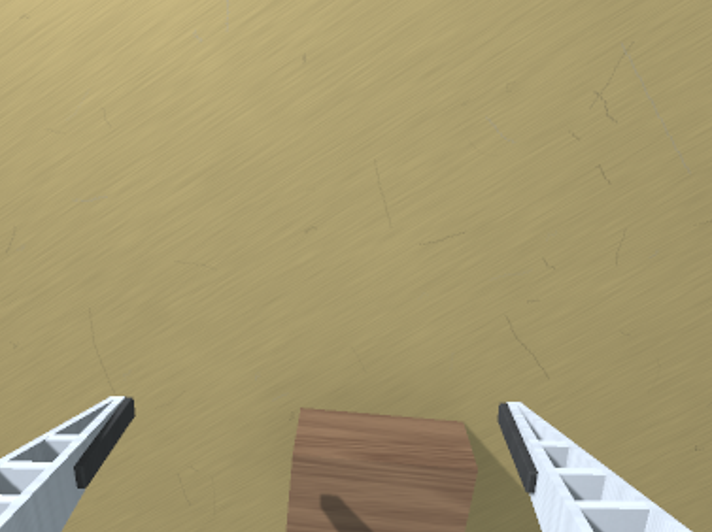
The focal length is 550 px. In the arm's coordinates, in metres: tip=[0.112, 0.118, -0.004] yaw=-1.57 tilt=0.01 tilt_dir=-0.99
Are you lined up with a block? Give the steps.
Block: at (380, 478)
Going straight down, the gripper lands at: (330, 308)
Error right in the image ~ 0.020 m
Error up in the image ~ -0.054 m
Image right, in the arm's axes = (cos(yaw), sin(yaw)) = (cos(-1.57), sin(-1.57)) = (0.001, -1.000)
Image up, in the arm's axes = (-sin(yaw), cos(yaw)) = (1.000, 0.001)
Move = error right * image right + error up * image up = 0.020 * (0.001, -1.000) + (-0.054) * (1.000, 0.001) = (-0.054, -0.020) m
New position = tip + move = (0.112, 0.118) + (-0.054, -0.020) = (0.058, 0.098) m
Distance to move = sqrt((-0.054)**2 + (-0.020)**2) = 0.058 m
Lined up (within 0.02 m)? 0.058 >= 0.02, so no
